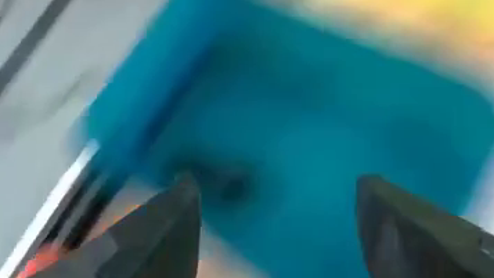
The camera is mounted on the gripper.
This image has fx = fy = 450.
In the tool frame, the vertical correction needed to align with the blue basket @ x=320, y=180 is 7 centimetres down.
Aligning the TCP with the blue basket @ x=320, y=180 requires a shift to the right.
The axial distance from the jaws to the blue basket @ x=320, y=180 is 13 centimetres.
